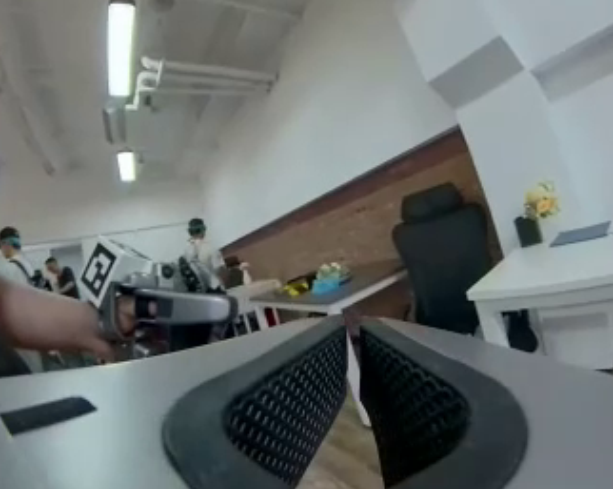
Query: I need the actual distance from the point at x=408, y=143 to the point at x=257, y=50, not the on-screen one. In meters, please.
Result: 2.03 metres
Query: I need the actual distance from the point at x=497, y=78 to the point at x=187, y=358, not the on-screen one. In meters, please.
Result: 1.43 metres
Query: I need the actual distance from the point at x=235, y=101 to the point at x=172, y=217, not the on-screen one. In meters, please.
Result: 2.73 metres
